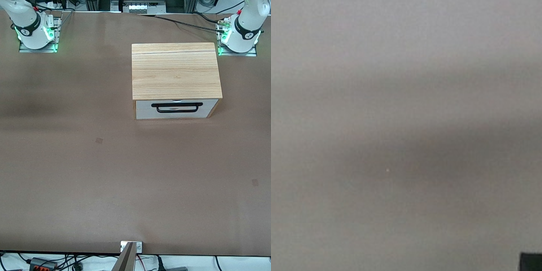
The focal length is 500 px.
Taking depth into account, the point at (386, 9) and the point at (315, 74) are 0.110 meters apart.
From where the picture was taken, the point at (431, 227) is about 0.629 meters away.
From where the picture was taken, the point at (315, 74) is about 0.570 meters away.
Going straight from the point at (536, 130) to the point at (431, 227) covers 0.174 meters.
